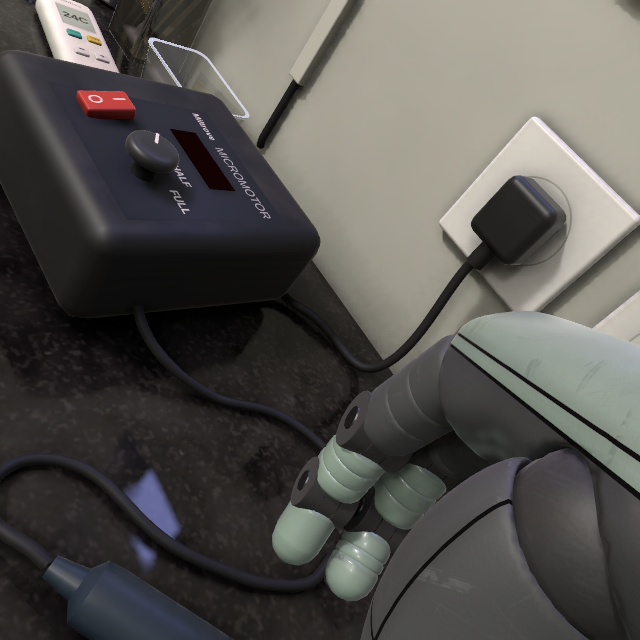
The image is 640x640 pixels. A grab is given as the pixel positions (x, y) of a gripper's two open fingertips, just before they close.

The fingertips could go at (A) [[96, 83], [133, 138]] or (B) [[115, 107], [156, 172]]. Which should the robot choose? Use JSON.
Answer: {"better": "A", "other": "finger_hits_object"}

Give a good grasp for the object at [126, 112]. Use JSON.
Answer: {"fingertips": [[90, 85], [119, 132]]}

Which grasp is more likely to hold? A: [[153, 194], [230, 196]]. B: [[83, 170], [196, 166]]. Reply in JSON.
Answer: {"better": "B", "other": "slips"}

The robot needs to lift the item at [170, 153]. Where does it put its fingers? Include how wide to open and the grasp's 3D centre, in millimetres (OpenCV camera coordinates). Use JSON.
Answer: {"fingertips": [[97, 143], [189, 191]], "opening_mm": 48, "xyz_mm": [-86, -74, 293]}

